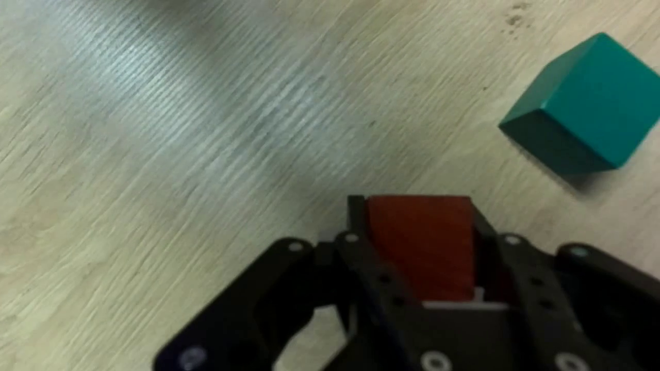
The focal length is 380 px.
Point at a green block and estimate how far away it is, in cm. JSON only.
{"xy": [603, 108], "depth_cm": 18.7}
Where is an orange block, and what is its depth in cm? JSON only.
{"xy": [422, 247], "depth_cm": 14.1}
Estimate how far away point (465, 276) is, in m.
0.136
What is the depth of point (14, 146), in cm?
23.3
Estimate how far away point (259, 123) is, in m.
0.235
